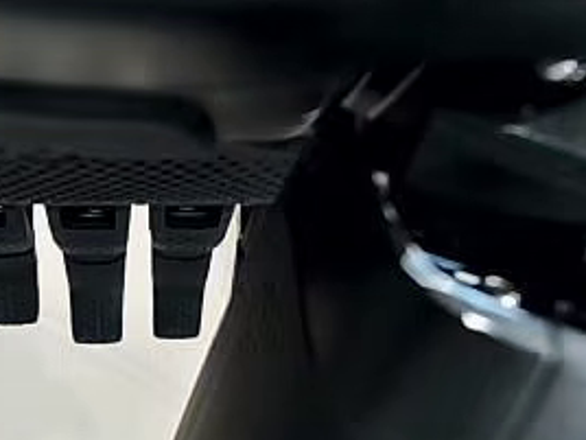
Input: What is the depth value of the spot at pixel x=423, y=58?
Output: ~5.8 centimeters.
Input: how far away is the spot at pixel x=202, y=410 from the camera in this shot
Output: ~7.2 centimeters.
Input: Can you tell if the spot at pixel x=202, y=224 is closer to the camera than the spot at pixel x=379, y=90?
Output: No.
Input: Please tell me the depth of the spot at pixel x=307, y=163 as seen from the camera.
Output: ~6.9 centimeters.
Input: Tell me how far into the scene the spot at pixel x=173, y=187 sits, measured from the camera.
Output: ~8.4 centimeters.
Input: I'd like the distance from the camera to the spot at pixel x=130, y=176.
Output: ~7.9 centimeters.
Input: how far is it the spot at pixel x=173, y=187 to the spot at pixel x=379, y=90
Output: ~3.1 centimeters.
Input: How far are the spot at pixel x=202, y=410 and the spot at pixel x=130, y=176 from each other?
Output: ~2.9 centimeters.
